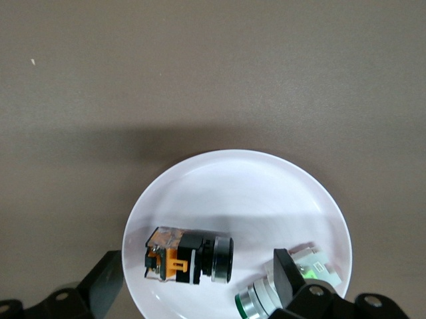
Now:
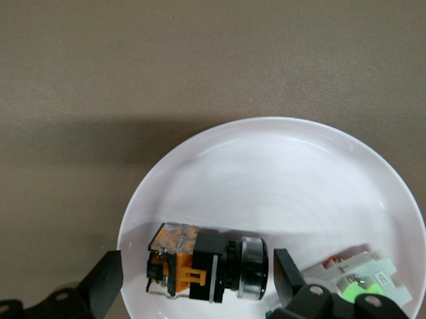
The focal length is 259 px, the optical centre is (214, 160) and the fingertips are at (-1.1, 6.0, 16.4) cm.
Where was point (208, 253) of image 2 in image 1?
[188, 248]
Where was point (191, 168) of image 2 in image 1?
[179, 184]
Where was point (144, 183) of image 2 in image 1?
[142, 196]
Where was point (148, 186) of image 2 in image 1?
[145, 198]
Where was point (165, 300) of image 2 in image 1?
[158, 283]
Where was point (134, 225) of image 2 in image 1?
[135, 228]
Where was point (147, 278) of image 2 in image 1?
[145, 267]
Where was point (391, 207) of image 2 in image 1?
[327, 214]
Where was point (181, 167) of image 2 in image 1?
[171, 184]
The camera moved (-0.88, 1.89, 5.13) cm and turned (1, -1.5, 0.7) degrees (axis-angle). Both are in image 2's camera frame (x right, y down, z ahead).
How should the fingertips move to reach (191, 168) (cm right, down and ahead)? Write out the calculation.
In image 1: (179, 184)
Lens distortion: small
Corrected for the turn = (179, 184) rotated by (-1, 1.5, -0.7) degrees = (186, 189)
Disparity in y = 189 - 168 = 21 px
Pixels from centre = 189 - 160 = 29 px
Depth = (focal length * move down - pixels from centre * move ahead) / disparity = (259 * 1.89 - 29 * 5.13) / 21 = (489.51 - 148.77) / 21 = 340.74 / 21 = 16.2 cm
Right of the camera = (x - centre x) * depth / focal length = (191 - 214) * 16.2 / 259 = -1.4 cm
Down from the camera = (y - centre y) * depth / focal length = (168 - 160) * 16.2 / 259 = 0.5 cm
Offset = (right, down, depth) - fingertips = (-1.4, 0.5, 16.2) - (-1.1, 6.0, 16.4) = (-0.3, -5.5, -0.2) cm
Would the fingertips close on that exact spot? no
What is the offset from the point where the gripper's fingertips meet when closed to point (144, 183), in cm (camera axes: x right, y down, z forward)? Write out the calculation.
In image 1: (142, 196)
Lens distortion: small
Corrected for the turn = (142, 196) rotated by (-1, 1.5, -0.7) degrees = (150, 201)
Disparity in y = 201 - 183 = 18 px
Pixels from centre = 201 - 160 = 41 px
Depth = (focal length * move down - pixels from centre * move ahead) / disparity = (259 * 1.89 - 41 * 5.13) / 18 = (489.51 - 210.33) / 18 = 279.18 / 18 = 15.5 cm
Right of the camera = (x - centre x) * depth / focal length = (144 - 214) * 15.5 / 259 = -4.2 cm
Down from the camera = (y - centre y) * depth / focal length = (183 - 160) * 15.5 / 259 = 1.4 cm
Offset = (right, down, depth) - fingertips = (-4.2, 1.4, 15.5) - (-1.1, 6.0, 16.4) = (-3.1, -4.6, -0.9) cm
Would the fingertips close on that exact spot? no
